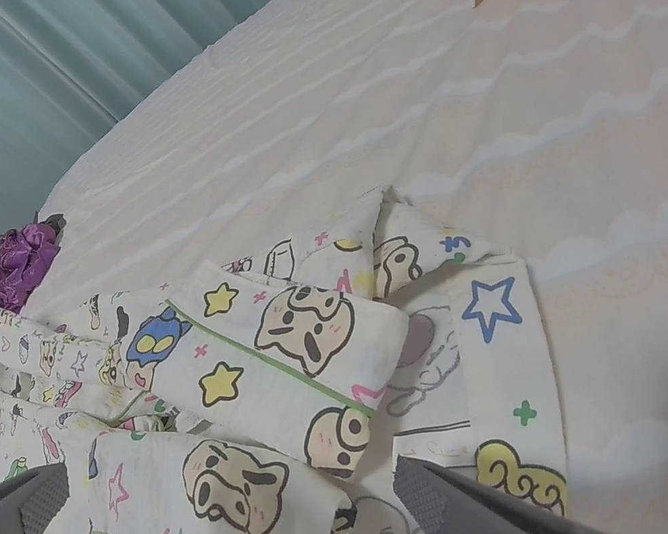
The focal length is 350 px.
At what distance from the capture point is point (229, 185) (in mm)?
324

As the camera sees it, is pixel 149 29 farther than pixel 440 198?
Yes

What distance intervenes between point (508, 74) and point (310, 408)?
25.0 cm

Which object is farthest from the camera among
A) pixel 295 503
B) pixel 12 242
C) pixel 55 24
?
pixel 55 24

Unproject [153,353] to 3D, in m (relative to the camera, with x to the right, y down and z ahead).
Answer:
(-0.101, 0.049, 0.176)

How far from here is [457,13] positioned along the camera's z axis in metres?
0.315

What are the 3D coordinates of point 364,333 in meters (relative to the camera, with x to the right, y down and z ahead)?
(0.012, 0.025, 0.137)

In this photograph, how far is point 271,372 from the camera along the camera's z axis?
0.469 feet

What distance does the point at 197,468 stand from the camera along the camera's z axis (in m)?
0.111

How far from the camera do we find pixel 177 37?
122.0 cm

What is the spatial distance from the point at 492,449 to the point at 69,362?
331 millimetres

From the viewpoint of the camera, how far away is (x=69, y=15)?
3.295 ft

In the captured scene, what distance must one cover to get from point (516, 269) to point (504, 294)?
0.013 metres

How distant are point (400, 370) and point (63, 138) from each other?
6.501 feet

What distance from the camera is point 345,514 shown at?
4.44 inches

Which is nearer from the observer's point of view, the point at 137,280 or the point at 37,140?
the point at 137,280

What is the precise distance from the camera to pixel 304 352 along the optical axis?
0.142 meters

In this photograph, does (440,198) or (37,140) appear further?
(37,140)

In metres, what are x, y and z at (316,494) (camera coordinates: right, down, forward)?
(-0.002, 0.080, 0.111)

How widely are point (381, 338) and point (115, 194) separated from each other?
0.593 m

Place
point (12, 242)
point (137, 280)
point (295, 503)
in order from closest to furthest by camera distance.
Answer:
point (295, 503) < point (137, 280) < point (12, 242)

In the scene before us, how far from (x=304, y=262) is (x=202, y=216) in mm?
182

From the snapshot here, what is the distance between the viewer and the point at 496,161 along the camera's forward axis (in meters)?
0.194
